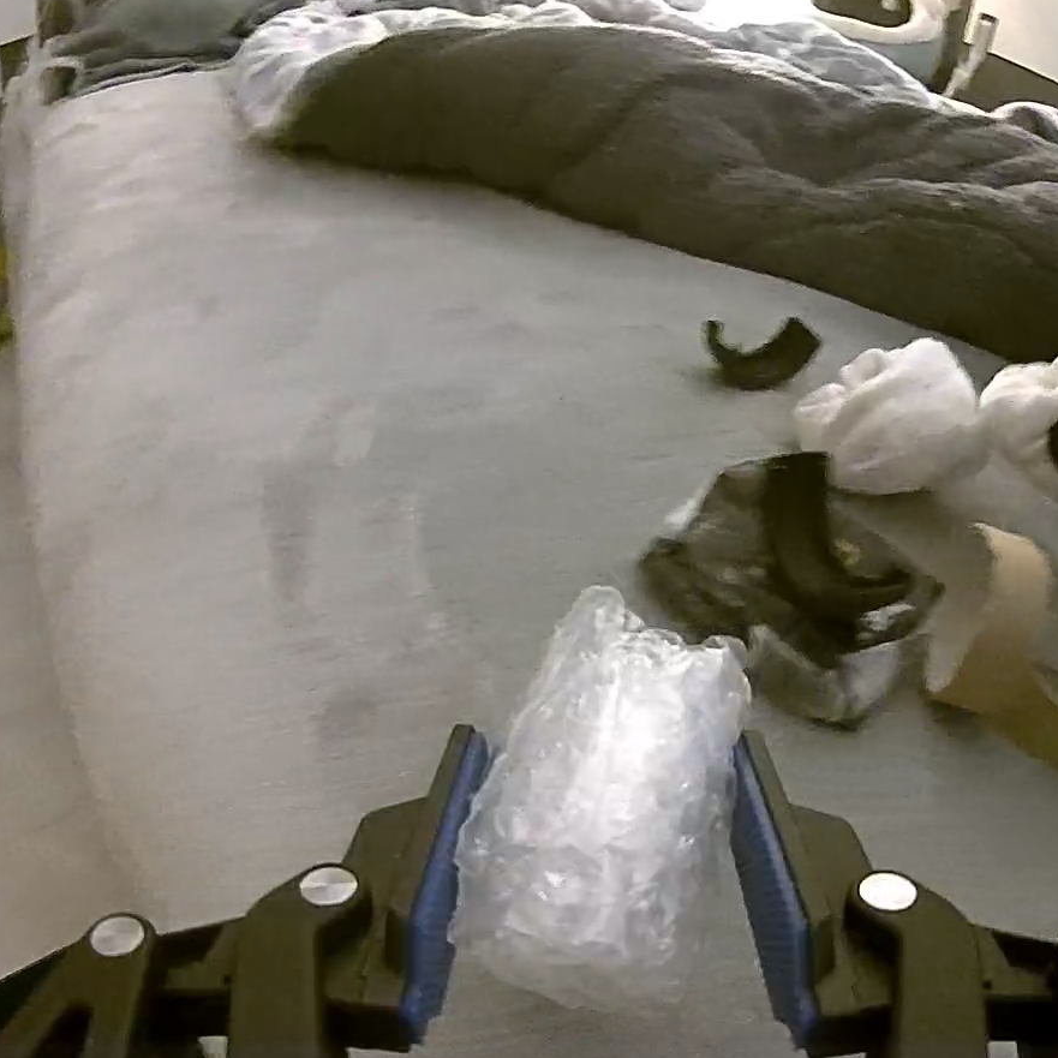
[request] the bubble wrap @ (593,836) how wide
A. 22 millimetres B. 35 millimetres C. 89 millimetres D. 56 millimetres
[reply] B
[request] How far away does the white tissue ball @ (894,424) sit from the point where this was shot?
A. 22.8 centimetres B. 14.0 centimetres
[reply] A
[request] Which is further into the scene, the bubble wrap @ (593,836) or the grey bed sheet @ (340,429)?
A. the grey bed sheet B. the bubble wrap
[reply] A
